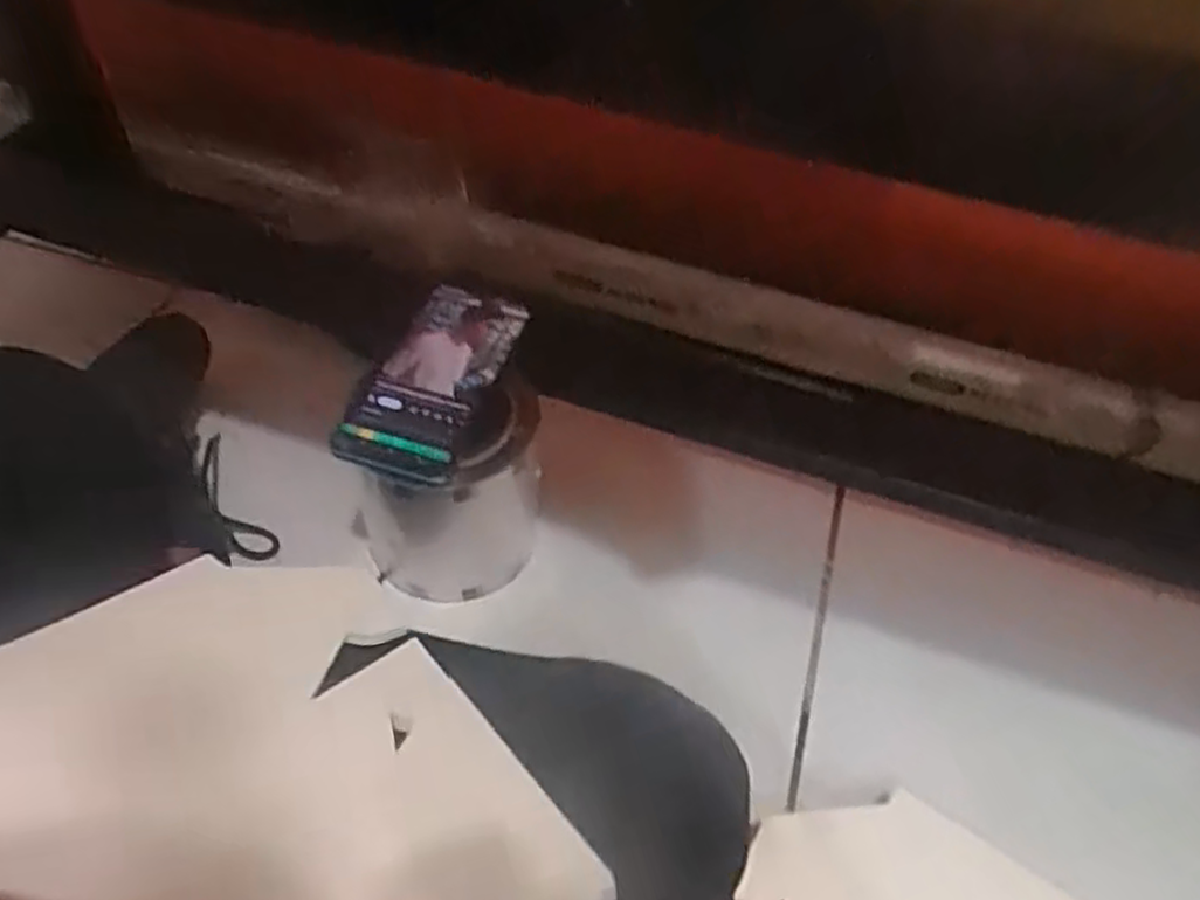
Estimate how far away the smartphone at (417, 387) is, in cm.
53.9
